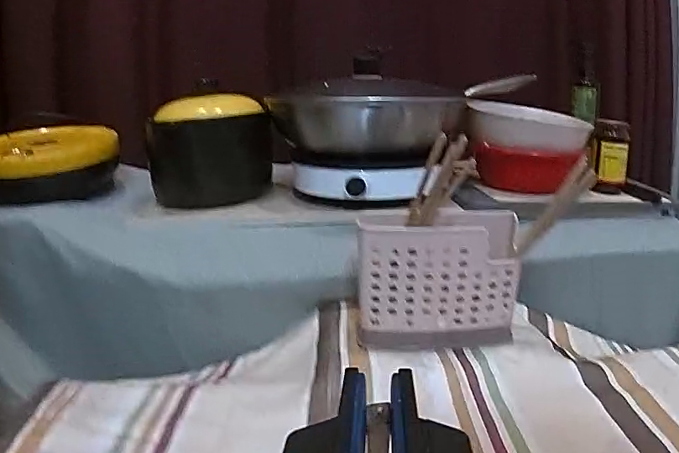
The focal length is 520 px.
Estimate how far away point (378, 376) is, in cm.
52.8
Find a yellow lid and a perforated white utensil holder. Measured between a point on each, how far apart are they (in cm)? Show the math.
Yellow lid: pixel (195, 107), depth: about 74.1 cm
Perforated white utensil holder: pixel (442, 286), depth: about 56.9 cm
Difference across the image: about 44.2 cm
Depth difference = 74.1 - 56.9 = 17.2 cm
Distance = sqrt(difference across the image^2 + depth difference^2) = sqrt(44.2^2 + 17.2^2) = 47.4 cm
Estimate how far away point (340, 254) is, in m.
0.701
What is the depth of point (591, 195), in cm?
84.2
